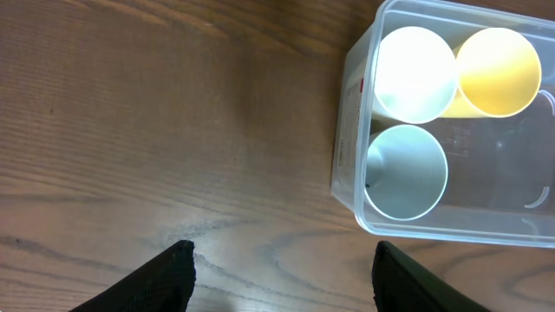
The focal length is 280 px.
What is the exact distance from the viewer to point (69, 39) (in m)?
0.267

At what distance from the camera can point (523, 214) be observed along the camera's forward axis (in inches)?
13.56

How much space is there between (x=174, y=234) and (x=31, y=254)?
0.435 feet

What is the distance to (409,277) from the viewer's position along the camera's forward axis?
0.069 metres

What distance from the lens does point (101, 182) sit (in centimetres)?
27.4

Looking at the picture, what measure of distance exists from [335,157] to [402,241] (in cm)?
13.0

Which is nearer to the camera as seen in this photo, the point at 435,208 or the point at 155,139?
the point at 155,139

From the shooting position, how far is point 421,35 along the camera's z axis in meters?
0.226

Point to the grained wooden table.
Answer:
(131, 130)

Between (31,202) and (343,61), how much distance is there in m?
0.343

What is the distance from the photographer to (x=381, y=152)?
0.989 ft

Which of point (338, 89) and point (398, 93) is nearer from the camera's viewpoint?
point (398, 93)

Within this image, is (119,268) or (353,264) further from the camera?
(353,264)

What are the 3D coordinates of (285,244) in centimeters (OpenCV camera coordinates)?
(0.6, 9.5, 30.3)

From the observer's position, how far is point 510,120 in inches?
13.28

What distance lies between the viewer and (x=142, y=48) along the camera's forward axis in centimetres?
27.7

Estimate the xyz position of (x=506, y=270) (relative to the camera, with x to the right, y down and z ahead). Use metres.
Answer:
(0.280, 0.142, 0.345)

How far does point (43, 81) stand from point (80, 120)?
47 millimetres
